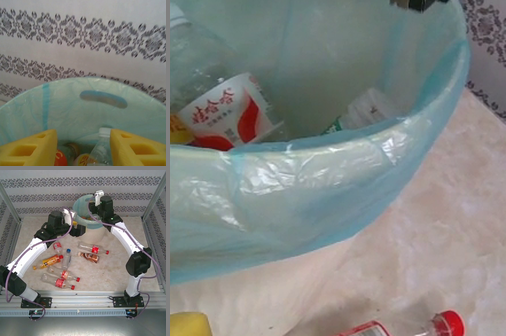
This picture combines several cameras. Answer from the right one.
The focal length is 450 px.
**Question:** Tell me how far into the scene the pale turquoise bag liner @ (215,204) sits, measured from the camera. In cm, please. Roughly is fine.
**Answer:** 17 cm

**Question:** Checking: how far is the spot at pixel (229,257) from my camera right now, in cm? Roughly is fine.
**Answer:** 19 cm

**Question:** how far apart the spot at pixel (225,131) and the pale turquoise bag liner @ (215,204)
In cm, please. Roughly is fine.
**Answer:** 20 cm

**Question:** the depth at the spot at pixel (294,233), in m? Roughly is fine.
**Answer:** 0.20 m

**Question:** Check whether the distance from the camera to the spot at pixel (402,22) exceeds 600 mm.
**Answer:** no

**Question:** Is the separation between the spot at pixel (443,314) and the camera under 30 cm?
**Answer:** no

